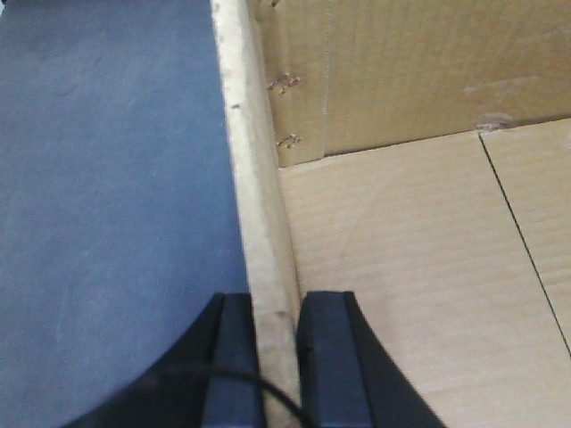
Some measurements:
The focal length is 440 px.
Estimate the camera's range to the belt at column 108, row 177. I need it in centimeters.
55
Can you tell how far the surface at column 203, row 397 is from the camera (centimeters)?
7
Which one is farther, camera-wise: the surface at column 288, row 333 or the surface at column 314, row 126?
surface at column 314, row 126
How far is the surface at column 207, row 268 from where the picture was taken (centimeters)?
44
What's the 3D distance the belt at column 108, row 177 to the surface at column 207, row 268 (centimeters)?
21
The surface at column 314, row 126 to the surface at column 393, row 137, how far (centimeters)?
7
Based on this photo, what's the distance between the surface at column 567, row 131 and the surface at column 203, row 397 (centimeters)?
35
